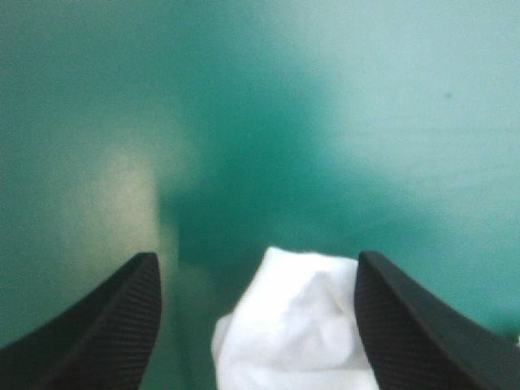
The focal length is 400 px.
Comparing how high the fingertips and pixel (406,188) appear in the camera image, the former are lower.
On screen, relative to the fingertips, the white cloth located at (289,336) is lower.
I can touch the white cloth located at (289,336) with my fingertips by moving 0.008 m to the right, 0.014 m down and 0.007 m back.
